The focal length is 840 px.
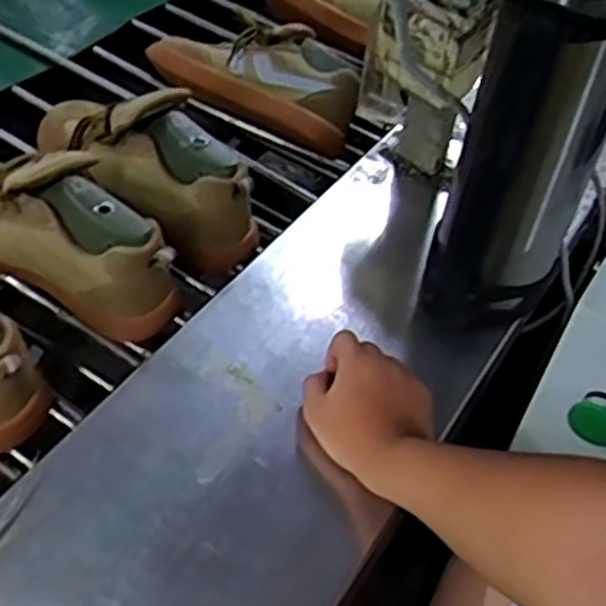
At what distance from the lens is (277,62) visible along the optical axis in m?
0.968

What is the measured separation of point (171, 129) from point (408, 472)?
0.408m

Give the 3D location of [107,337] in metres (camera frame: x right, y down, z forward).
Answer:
(-0.176, 0.030, 0.759)

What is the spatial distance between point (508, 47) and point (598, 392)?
0.262m

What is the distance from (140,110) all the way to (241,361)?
0.254m

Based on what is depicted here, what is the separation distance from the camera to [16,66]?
1039 millimetres

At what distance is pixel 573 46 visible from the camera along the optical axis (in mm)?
555

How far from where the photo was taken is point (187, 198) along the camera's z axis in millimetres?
785

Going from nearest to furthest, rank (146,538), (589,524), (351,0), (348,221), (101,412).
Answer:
(589,524)
(146,538)
(101,412)
(348,221)
(351,0)

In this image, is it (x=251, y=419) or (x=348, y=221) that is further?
(x=348, y=221)

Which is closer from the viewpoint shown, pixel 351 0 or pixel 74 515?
pixel 74 515

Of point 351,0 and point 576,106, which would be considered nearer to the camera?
point 576,106

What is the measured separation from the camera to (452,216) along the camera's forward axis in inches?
27.79

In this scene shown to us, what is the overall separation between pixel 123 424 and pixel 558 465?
0.340 metres

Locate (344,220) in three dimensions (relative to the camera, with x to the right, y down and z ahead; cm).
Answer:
(4.8, -9.6, 96.1)

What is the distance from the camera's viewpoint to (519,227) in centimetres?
70.5

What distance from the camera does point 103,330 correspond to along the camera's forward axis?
0.753 m

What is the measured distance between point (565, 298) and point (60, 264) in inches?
20.39

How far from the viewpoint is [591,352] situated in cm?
61.3

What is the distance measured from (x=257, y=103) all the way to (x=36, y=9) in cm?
46.3

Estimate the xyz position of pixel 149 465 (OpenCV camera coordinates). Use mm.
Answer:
(-116, 122, 642)

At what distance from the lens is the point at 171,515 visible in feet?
2.023

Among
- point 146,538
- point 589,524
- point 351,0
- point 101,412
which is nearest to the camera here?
point 589,524
